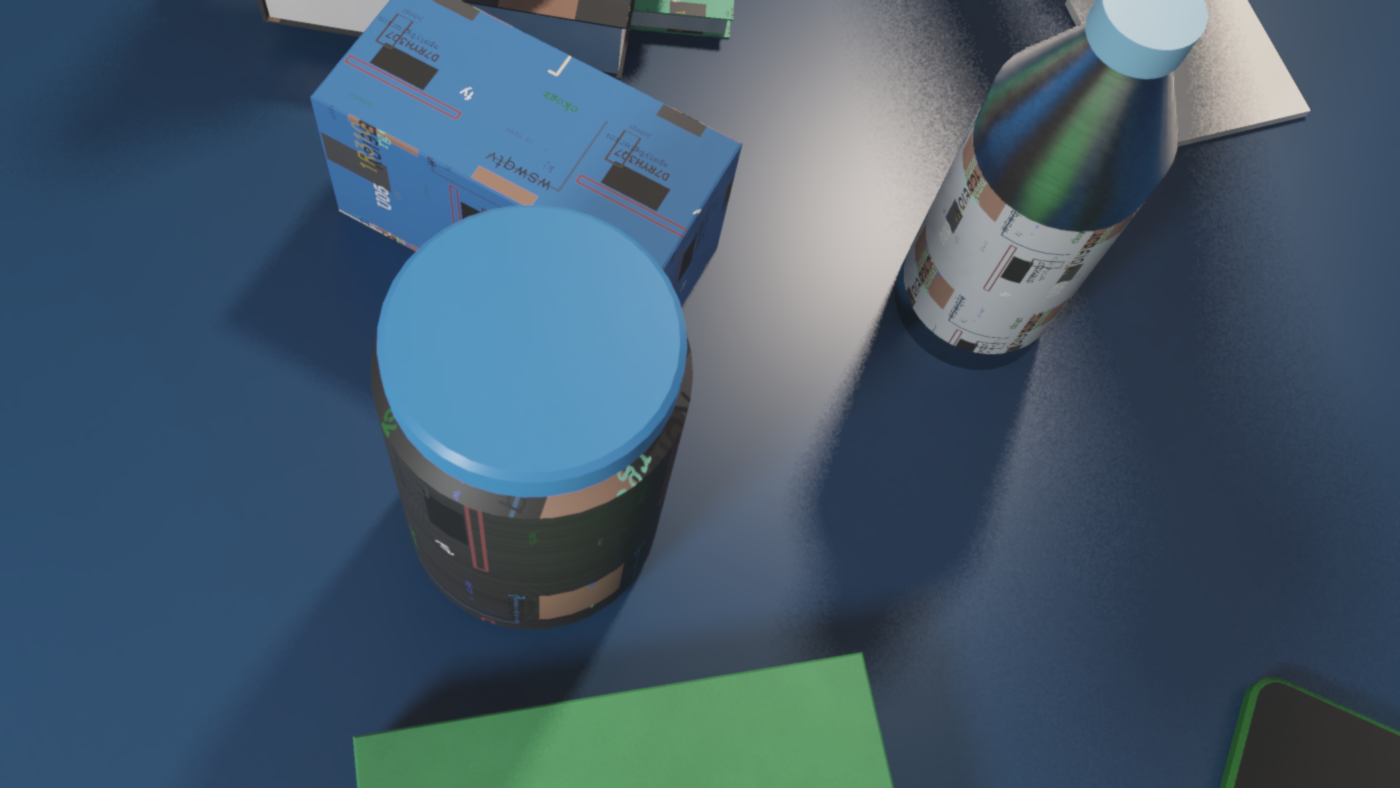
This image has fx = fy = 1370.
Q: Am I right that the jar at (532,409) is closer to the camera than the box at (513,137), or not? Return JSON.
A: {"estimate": true}
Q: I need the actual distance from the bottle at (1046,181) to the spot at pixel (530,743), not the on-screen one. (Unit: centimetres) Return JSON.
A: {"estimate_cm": 23.5}
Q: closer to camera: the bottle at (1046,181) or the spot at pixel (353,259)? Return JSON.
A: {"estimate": "bottle at (1046,181)"}
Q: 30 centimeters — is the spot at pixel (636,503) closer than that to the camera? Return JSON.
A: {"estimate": false}
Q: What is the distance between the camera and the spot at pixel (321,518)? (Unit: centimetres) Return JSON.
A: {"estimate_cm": 47.8}
